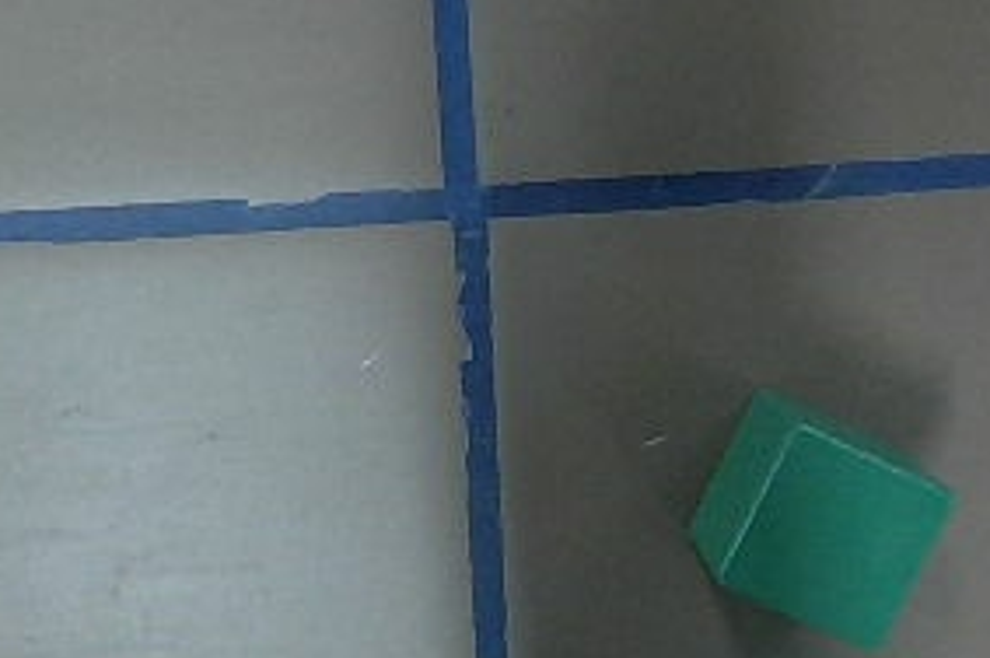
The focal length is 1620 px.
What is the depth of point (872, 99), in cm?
46.7
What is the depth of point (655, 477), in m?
0.483
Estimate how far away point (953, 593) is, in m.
0.489
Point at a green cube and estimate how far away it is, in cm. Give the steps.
Pixel: (816, 523)
Opposite edges: (716, 472), (916, 573)
Size in the image = sqrt((916 - 716)**2 + (573 - 472)**2) = 224 px
Actual size ~ 6.1 cm
Distance from the camera = focal length * actual size / size in the image = 1620 * 6.1 / 224 = 44.1 cm
